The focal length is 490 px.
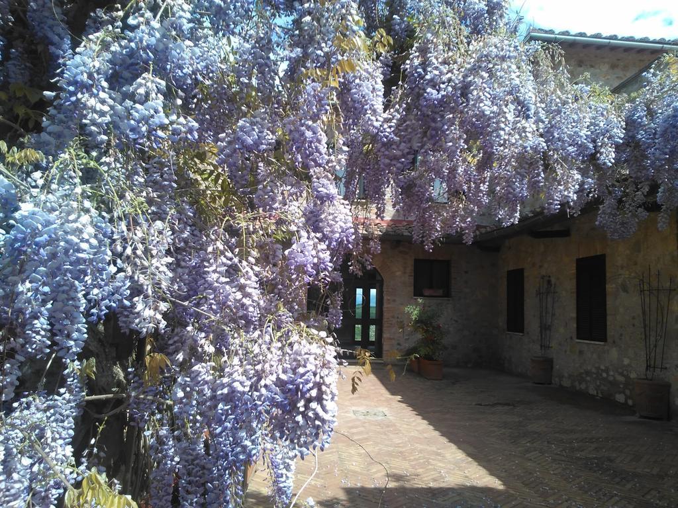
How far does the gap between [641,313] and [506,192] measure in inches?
206

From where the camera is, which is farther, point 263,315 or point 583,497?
point 583,497

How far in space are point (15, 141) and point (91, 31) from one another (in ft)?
2.03

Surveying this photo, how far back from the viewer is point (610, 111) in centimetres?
461

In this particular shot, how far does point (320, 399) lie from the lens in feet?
5.12

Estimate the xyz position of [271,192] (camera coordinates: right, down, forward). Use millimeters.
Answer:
(-288, -262, 2113)

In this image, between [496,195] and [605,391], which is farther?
[605,391]

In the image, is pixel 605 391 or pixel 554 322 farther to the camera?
pixel 554 322

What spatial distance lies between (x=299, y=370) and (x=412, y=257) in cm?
1146

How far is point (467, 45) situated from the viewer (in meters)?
2.86

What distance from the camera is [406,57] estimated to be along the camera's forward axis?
2.92 m

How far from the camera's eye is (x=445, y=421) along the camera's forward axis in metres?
7.13

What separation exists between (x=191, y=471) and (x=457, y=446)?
441 centimetres

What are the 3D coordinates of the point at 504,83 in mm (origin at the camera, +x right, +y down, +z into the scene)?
(961, -992, 2861)

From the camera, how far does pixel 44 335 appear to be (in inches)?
60.7

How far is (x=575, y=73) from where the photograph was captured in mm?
10719

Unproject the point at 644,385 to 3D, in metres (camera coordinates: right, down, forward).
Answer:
(4.46, 1.92, 7.21)

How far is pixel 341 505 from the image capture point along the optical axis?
158 inches

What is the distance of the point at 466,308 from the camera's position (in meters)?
13.0

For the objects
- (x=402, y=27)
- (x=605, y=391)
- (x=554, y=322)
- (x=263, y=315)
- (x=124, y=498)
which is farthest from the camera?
(x=554, y=322)

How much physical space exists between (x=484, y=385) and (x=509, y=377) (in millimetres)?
1538

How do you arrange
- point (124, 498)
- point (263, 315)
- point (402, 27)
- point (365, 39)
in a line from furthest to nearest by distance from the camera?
point (402, 27), point (365, 39), point (263, 315), point (124, 498)

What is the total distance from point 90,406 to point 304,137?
1667mm
